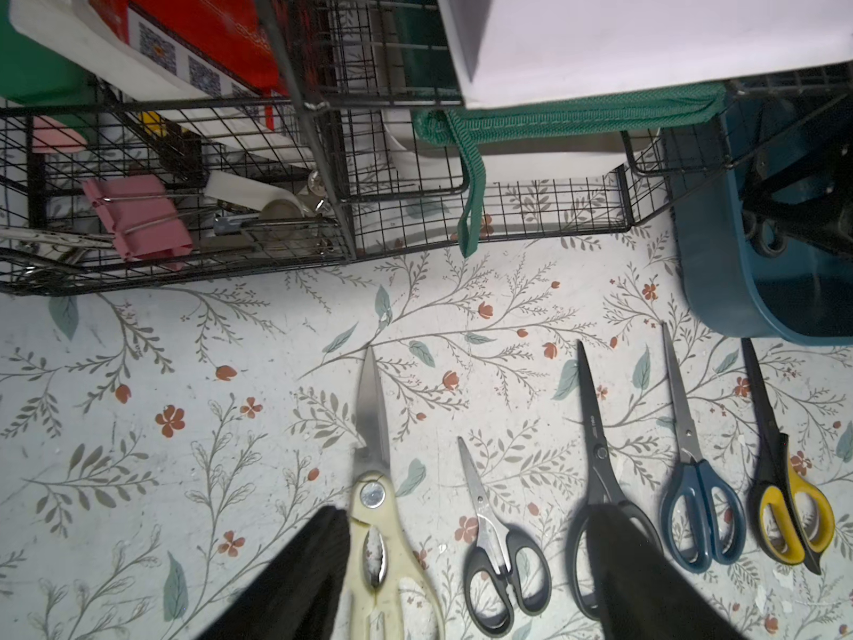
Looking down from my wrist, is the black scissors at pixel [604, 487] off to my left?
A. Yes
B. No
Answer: B
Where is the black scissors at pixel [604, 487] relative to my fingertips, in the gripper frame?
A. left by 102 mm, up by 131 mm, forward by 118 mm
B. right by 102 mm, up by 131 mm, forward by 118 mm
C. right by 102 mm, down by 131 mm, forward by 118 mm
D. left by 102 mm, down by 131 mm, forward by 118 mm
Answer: C
